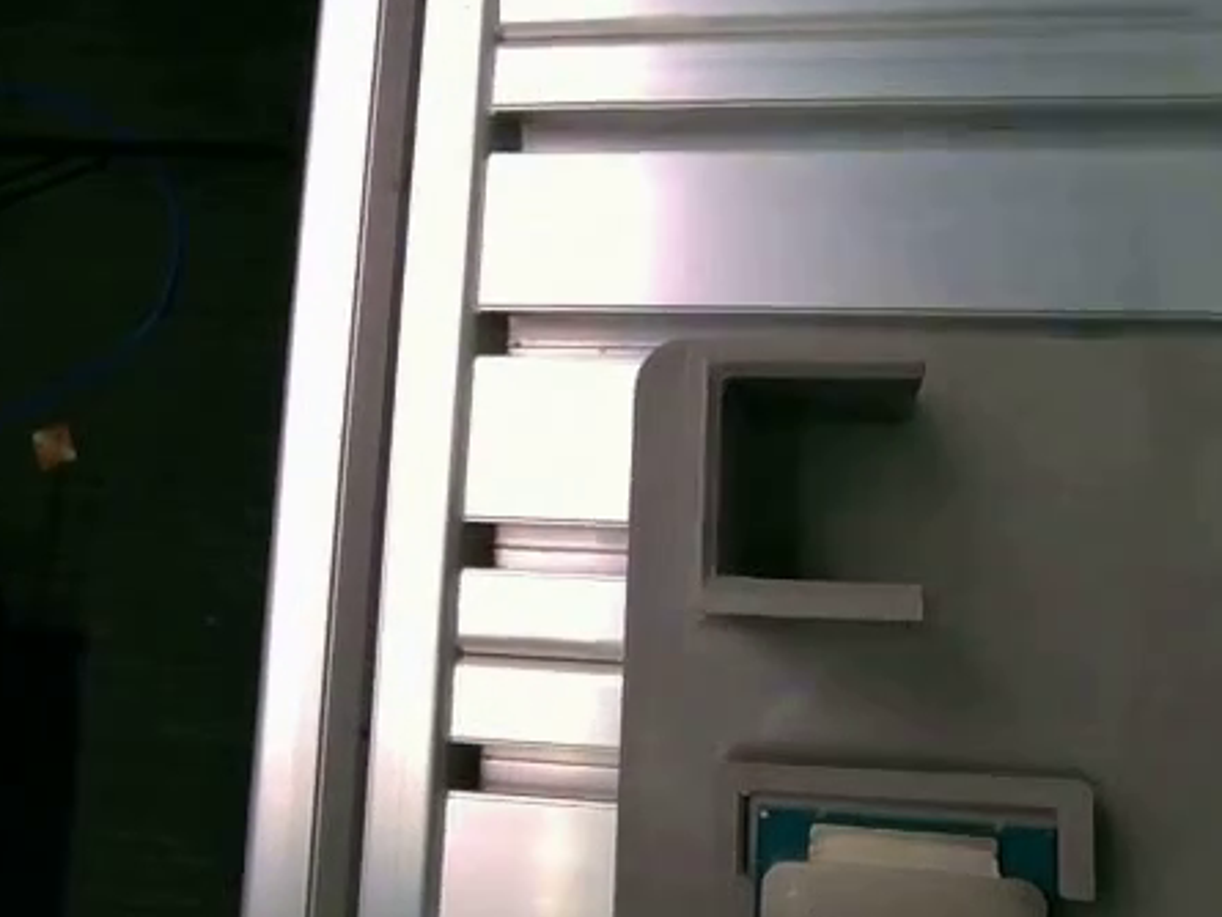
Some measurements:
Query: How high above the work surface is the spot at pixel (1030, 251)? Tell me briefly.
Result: Relative to the work surface, the height of the spot at pixel (1030, 251) is 0 mm.
